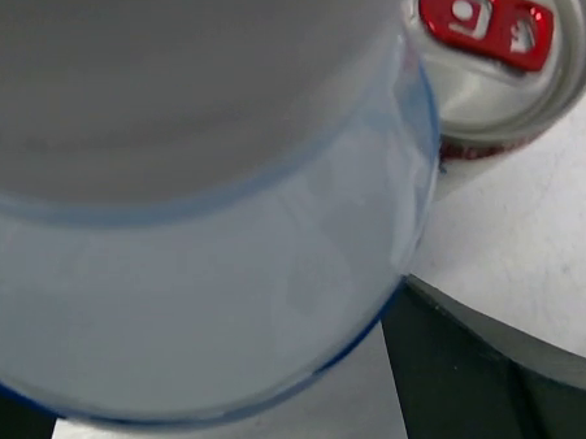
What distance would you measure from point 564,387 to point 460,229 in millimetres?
165

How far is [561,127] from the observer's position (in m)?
0.247

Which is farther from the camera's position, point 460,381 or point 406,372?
point 406,372

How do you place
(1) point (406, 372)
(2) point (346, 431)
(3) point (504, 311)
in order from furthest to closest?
(3) point (504, 311), (2) point (346, 431), (1) point (406, 372)

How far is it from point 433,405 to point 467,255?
12.6cm

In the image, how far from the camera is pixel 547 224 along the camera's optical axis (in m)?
0.235

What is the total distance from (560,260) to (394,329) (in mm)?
130

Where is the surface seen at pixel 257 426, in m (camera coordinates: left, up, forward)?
(0.014, -0.080, 0.196)

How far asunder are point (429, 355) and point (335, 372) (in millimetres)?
99

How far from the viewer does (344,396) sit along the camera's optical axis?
20.4 centimetres

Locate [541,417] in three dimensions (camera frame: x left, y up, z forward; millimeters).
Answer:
(-33, -26, 70)

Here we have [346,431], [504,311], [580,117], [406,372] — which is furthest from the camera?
[580,117]

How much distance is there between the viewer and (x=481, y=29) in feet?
0.304

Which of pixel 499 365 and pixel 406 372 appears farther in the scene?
pixel 406 372

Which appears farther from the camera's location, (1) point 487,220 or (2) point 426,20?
(1) point 487,220

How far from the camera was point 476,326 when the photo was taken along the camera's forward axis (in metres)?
0.100

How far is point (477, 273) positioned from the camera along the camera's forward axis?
8.83 inches

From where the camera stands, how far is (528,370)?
0.078m

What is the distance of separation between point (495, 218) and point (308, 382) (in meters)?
0.109

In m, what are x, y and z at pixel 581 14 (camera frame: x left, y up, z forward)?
(-0.053, 0.038, 0.097)

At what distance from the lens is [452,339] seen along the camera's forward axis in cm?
10.0

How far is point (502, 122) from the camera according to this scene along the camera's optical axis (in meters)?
0.092

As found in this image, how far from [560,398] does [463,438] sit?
0.034m
